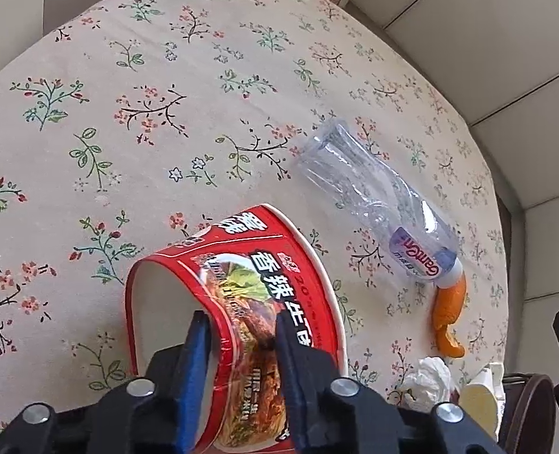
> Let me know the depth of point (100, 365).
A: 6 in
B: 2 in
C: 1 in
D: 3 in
A
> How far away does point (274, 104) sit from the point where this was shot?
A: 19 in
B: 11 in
B
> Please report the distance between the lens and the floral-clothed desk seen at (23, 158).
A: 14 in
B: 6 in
B
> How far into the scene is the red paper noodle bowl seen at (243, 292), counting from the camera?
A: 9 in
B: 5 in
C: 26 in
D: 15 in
B
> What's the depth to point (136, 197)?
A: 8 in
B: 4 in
A
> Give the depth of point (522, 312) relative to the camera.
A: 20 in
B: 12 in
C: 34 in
C
